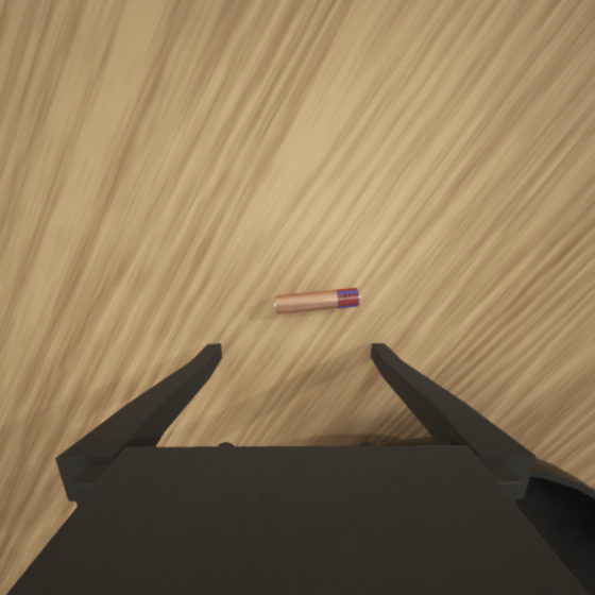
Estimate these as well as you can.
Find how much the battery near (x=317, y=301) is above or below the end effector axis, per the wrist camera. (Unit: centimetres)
3.2 cm up

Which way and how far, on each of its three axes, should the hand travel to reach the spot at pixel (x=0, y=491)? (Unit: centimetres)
21.3 cm left, 11.3 cm down and 0.7 cm forward

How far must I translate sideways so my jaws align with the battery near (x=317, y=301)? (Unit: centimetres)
1.1 cm right

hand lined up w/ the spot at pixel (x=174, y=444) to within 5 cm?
no

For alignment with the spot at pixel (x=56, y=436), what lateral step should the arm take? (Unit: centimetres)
16.0 cm left

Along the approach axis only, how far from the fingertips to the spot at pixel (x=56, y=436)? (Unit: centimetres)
approximately 0.6 cm

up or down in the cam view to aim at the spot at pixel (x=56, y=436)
down

